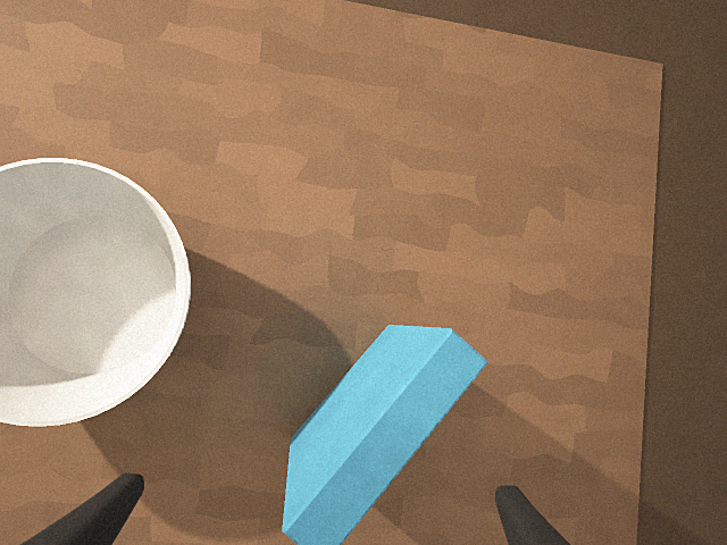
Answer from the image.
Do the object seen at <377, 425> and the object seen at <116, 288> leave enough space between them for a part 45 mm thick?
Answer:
Yep
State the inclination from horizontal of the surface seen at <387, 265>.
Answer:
About 0°
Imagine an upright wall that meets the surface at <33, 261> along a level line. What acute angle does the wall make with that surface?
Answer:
About 90°
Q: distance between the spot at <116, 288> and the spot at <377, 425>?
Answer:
About 160 mm
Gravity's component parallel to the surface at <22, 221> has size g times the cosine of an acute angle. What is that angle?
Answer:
About 23°
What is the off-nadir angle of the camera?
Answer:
About 9°
